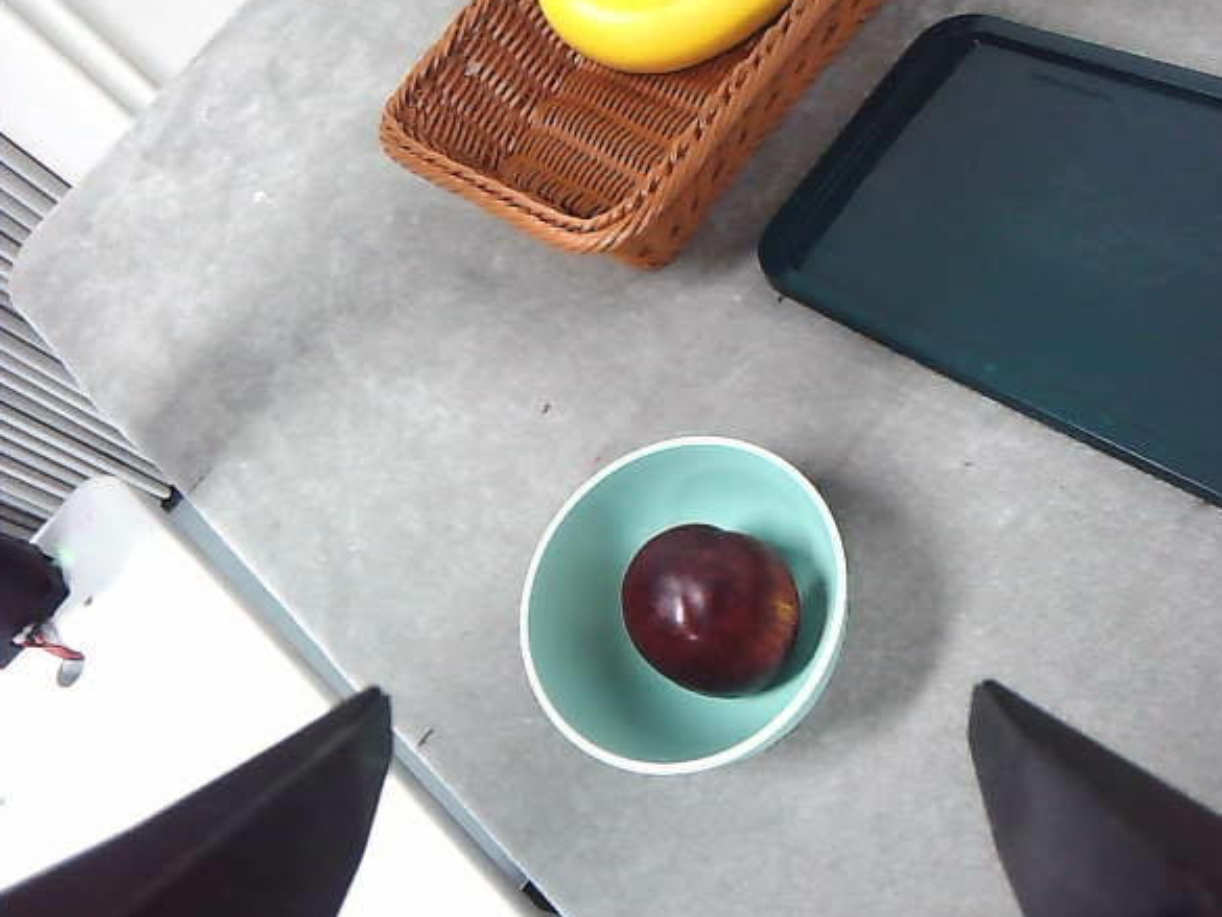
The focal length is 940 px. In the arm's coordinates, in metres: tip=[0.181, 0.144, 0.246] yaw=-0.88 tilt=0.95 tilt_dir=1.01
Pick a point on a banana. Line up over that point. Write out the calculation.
Banana: pixel (654, 21)
Spot straight below the gripper: (950, 898)
Gap right in the image ≈ -0.081 m
Gap up in the image ≈ 0.385 m
Image right, in the arm's axes = (cos(yaw), sin(yaw)) = (cos(-0.88), sin(-0.88)) = (0.637, -0.771)
Image up, in the arm's axes = (-sin(yaw), cos(yaw)) = (0.771, 0.637)
Move = gap right * image right + gap up * image up = -0.081 * (0.637, -0.771) + 0.385 * (0.771, 0.637) = (0.245, 0.308) m
Goal = tip + move = (0.181, 0.144) + (0.245, 0.308) = (0.426, 0.452) m
Length of the move = sqrt(0.245^2 + 0.308^2) = 0.394 m
Already lined up (within 0.02 m)? 0.394 >= 0.02, so no
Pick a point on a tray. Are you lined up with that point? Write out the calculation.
Tray: pixel (1083, 241)
Spot straight below the gripper: (950, 898)
Gap right in the image ≈ 0.083 m
Gap up in the image ≈ 0.239 m
Image right, in the arm's axes = (cos(yaw), sin(yaw)) = (cos(-0.88), sin(-0.88)) = (0.637, -0.771)
Image up, in the arm's axes = (-sin(yaw), cos(yaw)) = (0.771, 0.637)
Move = gap right * image right + gap up * image up = 0.083 * (0.637, -0.771) + 0.239 * (0.771, 0.637) = (0.237, 0.088) m
Goal = tip + move = (0.181, 0.144) + (0.237, 0.088) = (0.418, 0.232) m
Length of the move = sqrt(0.237^2 + 0.088^2) = 0.253 m
Lined up (within 0.02 m)? 0.253 >= 0.02, so no
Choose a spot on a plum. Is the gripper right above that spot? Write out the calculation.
Plum: pixel (711, 608)
Spot straight below the gripper: (950, 898)
Gap right in the image ≈ -0.058 m
Gap up in the image ≈ 0.083 m
Image right, in the arm's axes = (cos(yaw), sin(yaw)) = (cos(-0.88), sin(-0.88)) = (0.637, -0.771)
Image up, in the arm's axes = (-sin(yaw), cos(yaw)) = (0.771, 0.637)
Move = gap right * image right + gap up * image up = -0.058 * (0.637, -0.771) + 0.083 * (0.771, 0.637) = (0.027, 0.098) m
Goal = tip + move = (0.181, 0.144) + (0.027, 0.098) = (0.208, 0.242) m
Length of the move = sqrt(0.027^2 + 0.098^2) = 0.102 m
Lined up (within 0.02 m)? 0.102 >= 0.02, so no
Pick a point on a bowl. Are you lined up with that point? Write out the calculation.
Bowl: pixel (571, 659)
Spot straight below the gripper: (950, 898)
Gap right in the image ≈ -0.123 m
Gap up in the image ≈ 0.081 m
Image right, in the arm's axes = (cos(yaw), sin(yaw)) = (cos(-0.88), sin(-0.88)) = (0.637, -0.771)
Image up, in the arm's axes = (-sin(yaw), cos(yaw)) = (0.771, 0.637)
Move = gap right * image right + gap up * image up = -0.123 * (0.637, -0.771) + 0.081 * (0.771, 0.637) = (-0.016, 0.146) m
Goal = tip + move = (0.181, 0.144) + (-0.016, 0.146) = (0.165, 0.290) m
Length of the move = sqrt((-0.016)^2 + 0.146^2) = 0.147 m
Lined up (within 0.02 m)? 0.147 >= 0.02, so no
